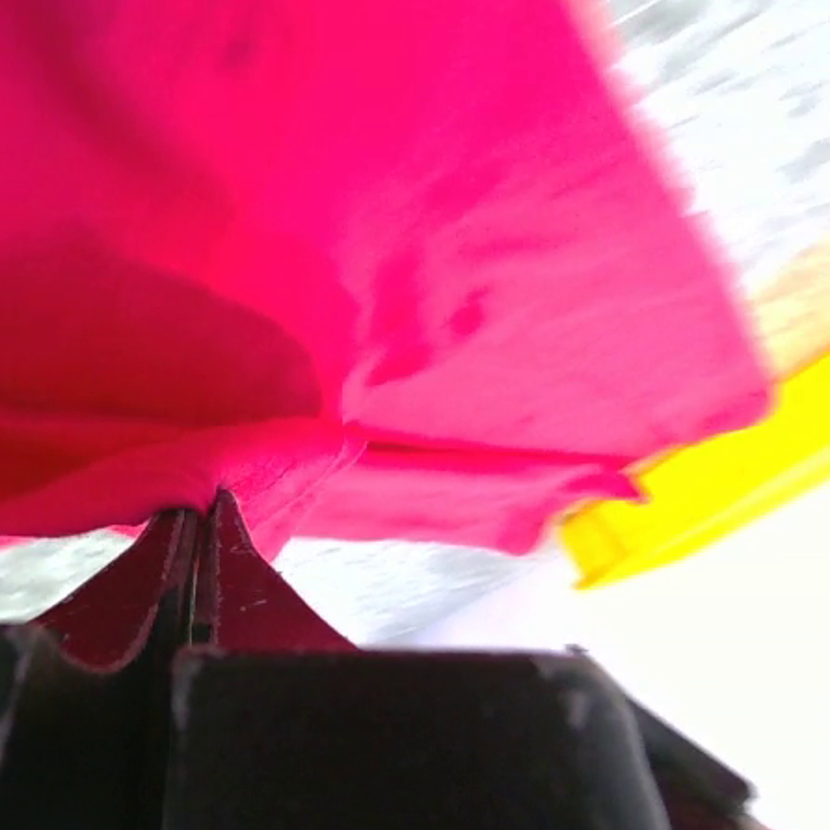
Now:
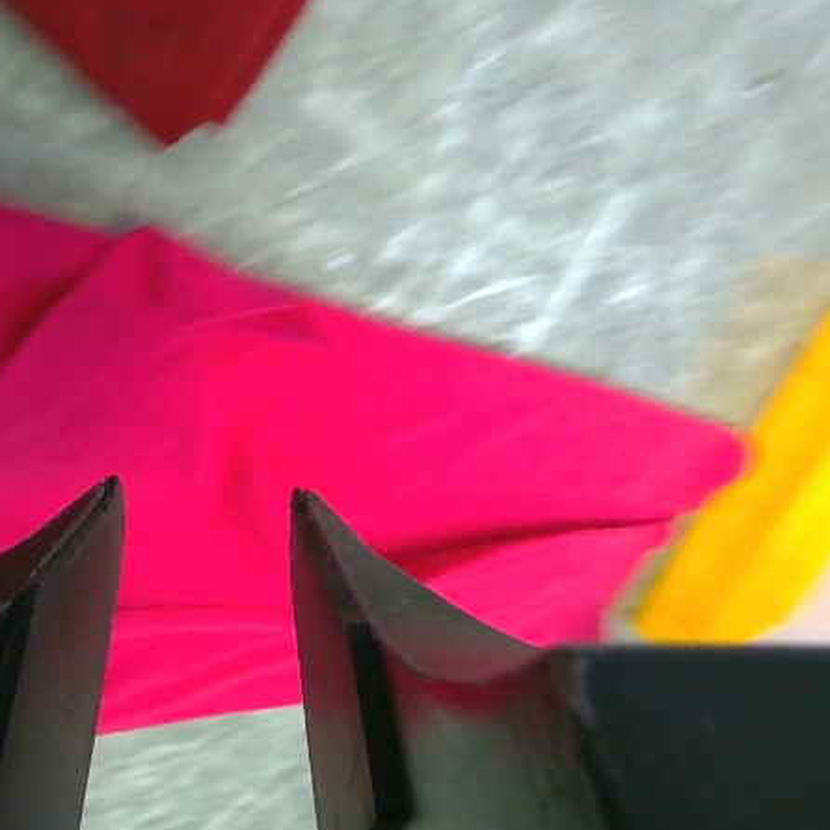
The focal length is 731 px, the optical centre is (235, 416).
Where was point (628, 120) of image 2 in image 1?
out of view
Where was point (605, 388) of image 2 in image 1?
[722, 288]
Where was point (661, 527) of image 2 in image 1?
[649, 451]
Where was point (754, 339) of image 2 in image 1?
out of view
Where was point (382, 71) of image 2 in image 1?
out of view
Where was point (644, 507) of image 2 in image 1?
[653, 427]
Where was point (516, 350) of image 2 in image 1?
[687, 205]
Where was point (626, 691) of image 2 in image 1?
on the gripper
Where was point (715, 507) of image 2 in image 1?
[699, 445]
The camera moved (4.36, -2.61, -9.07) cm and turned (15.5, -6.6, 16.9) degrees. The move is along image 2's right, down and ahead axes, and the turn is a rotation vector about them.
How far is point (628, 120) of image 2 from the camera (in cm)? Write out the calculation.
Match in image 1: out of view, so can't triangulate
Estimated depth ≈ 31.8 cm
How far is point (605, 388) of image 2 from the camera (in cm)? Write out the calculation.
Match in image 1: (722, 288)
Lens distortion: small
Without the rotation = (722, 288) rotated by (-15.5, 6.6, -16.9) degrees = (797, 327)
Parallax in x = 797 − 605 = 192 px
Pixels from centre = 797 − 235 = 562 px
Depth = (focal length × move right − pixels from centre × move ahead) ÷ parallax = (731 × 4.36 − 562 × (-9.07)) ÷ 192 = (3187.16 − (-5097.34)) ÷ 192 = 8284.5 ÷ 192 = 43.1 cm
